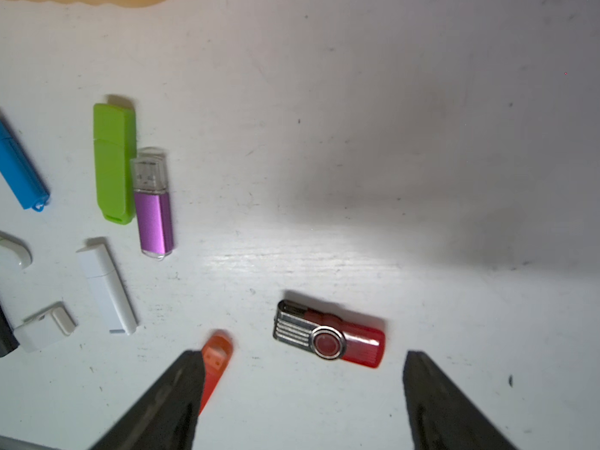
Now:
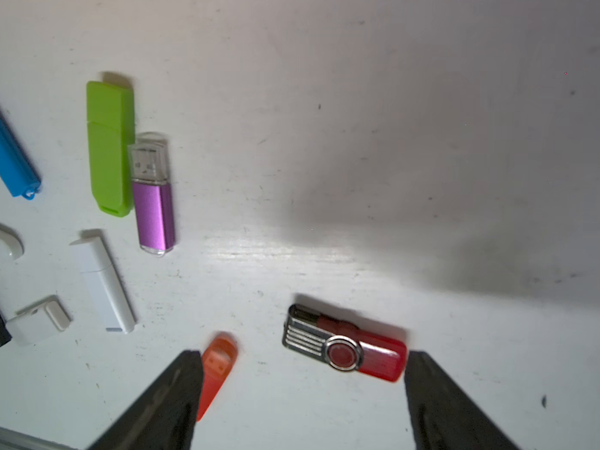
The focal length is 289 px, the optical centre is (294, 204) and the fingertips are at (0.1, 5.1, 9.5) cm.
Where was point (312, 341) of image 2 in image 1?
[300, 333]
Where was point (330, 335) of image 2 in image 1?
[315, 326]
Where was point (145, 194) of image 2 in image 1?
[146, 203]
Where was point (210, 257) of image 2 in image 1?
[206, 259]
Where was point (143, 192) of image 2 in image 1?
[144, 201]
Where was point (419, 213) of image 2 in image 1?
[392, 211]
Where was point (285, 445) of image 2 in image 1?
[279, 437]
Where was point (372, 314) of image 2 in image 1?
[353, 306]
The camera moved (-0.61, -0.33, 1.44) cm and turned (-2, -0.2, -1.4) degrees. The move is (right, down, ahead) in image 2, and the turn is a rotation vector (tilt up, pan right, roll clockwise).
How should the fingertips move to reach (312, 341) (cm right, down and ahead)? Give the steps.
Match in image 1: (300, 333)
Lens distortion: small
Corrected for the turn = (300, 333) rotated by (2, 0.2, 1.4) degrees = (298, 321)
Shift in y = 321 − 341 = -20 px
Pixels from centre = 321 − 204 = 117 px
Depth = (focal length × move down − pixels from centre × move ahead) / shift = (289 × (-0.33) − 117 × 1.44) / (-20) = (-95.37 − 168.48) / (-20) = -263.85 / (-20) = 13.2 cm
Right of the camera ≈ 0.8 cm
Down from the camera ≈ 5.9 cm
From the fingertips = (right, down, depth) − fingertips = (0.8, 5.9, 13.2) − (0.1, 5.1, 9.5) = (0.7, 0.8, 3.7) cm
Is that point where the fingertips would close? no
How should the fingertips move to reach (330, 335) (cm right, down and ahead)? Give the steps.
Match in image 1: (315, 326)
Lens distortion: small
Corrected for the turn = (315, 326) rotated by (2, 0.2, 1.4) degrees = (313, 315)
Shift in y = 315 − 335 = -20 px
Pixels from centre = 315 − 204 = 111 px
Depth = (focal length × move down − pixels from centre × move ahead) / shift = (289 × (-0.33) − 111 × 1.44) / (-20) = (-95.37 − 159.84) / (-20) = -255.21 / (-20) = 12.8 cm
Right of the camera ≈ 1.6 cm
Down from the camera ≈ 5.5 cm
From the fingertips = (right, down, depth) − fingertips = (1.6, 5.5, 12.8) − (0.1, 5.1, 9.5) = (1.5, 0.4, 3.3) cm
Is that point where the fingertips would close? no
